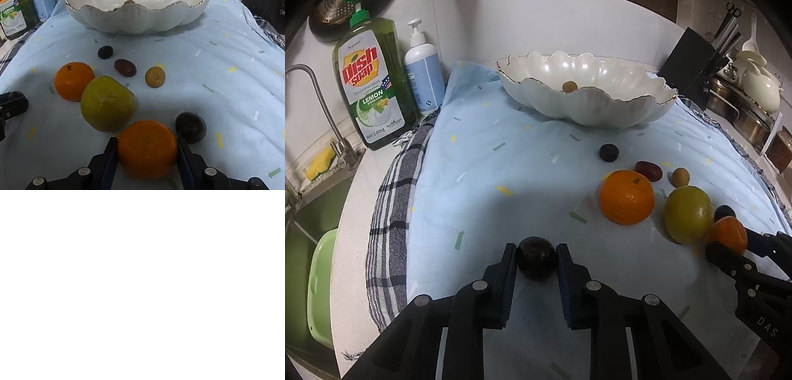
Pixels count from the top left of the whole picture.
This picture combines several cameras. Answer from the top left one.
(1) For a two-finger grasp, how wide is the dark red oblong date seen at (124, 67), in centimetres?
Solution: 1.9 cm
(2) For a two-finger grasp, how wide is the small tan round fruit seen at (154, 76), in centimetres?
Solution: 2.3 cm
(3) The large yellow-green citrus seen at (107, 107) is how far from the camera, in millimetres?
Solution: 119 mm
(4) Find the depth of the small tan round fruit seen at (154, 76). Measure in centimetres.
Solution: 16.9 cm
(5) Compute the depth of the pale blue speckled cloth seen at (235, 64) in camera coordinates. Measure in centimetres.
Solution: 20.3 cm
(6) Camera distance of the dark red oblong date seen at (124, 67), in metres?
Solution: 0.186 m
